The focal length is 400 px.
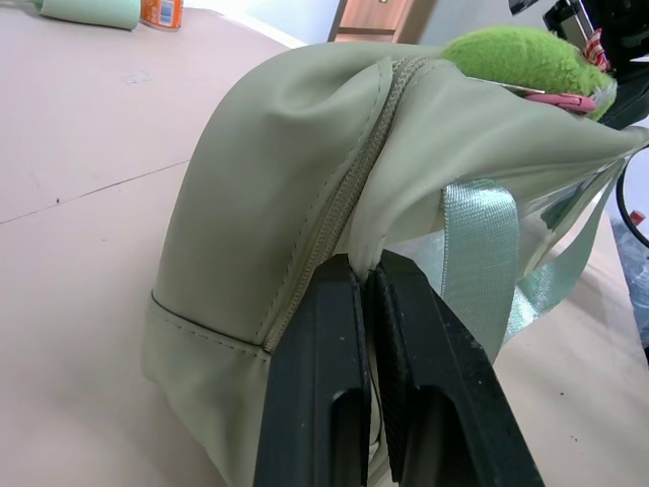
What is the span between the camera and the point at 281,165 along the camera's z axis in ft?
0.335

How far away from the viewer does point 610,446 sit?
22.8cm

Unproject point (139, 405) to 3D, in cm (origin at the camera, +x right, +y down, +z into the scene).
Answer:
(-7.5, 6.4, 15.7)

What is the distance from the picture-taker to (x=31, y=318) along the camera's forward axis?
0.562ft

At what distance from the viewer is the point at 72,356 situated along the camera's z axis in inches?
6.47

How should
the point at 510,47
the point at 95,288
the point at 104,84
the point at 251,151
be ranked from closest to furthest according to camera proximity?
1. the point at 251,151
2. the point at 510,47
3. the point at 95,288
4. the point at 104,84

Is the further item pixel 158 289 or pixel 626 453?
pixel 626 453

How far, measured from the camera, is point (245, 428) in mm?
120

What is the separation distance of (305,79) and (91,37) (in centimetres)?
47.7

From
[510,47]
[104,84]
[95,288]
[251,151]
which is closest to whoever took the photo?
[251,151]

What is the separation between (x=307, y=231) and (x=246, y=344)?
0.039 m

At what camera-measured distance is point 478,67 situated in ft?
0.426

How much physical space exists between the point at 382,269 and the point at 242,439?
75mm

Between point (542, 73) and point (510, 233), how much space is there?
5.8 centimetres

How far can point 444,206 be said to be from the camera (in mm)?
100

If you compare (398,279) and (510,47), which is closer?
(398,279)

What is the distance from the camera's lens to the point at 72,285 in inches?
7.52

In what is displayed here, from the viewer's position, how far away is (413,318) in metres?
0.068

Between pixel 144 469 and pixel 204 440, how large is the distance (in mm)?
32

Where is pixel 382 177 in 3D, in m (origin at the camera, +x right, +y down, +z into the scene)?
(0.013, -0.016, 0.095)

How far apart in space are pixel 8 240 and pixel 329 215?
0.617ft

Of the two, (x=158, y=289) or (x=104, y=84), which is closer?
(x=158, y=289)

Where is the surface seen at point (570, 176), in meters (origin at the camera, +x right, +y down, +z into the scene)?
(0.081, -0.023, 0.131)
